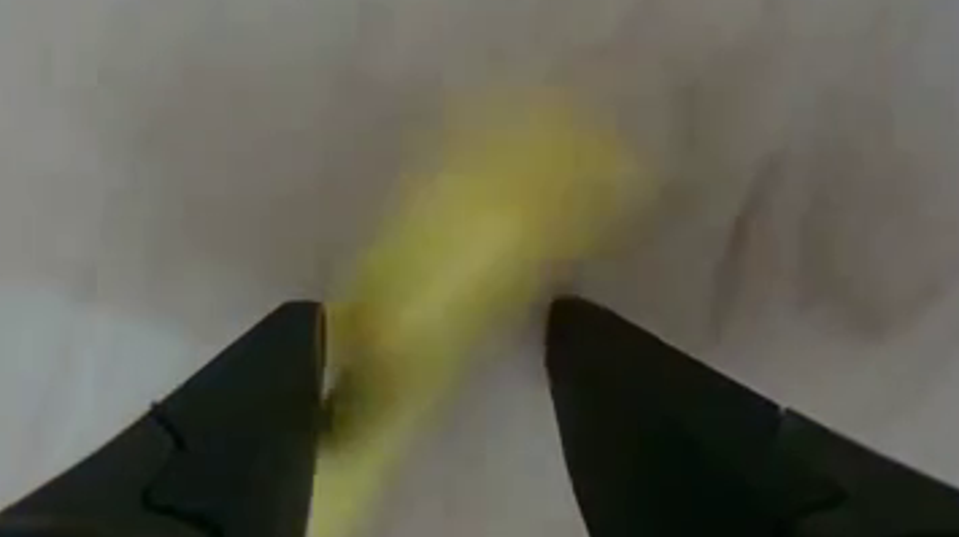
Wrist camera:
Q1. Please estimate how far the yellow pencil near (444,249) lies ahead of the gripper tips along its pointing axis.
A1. 0.3 inches

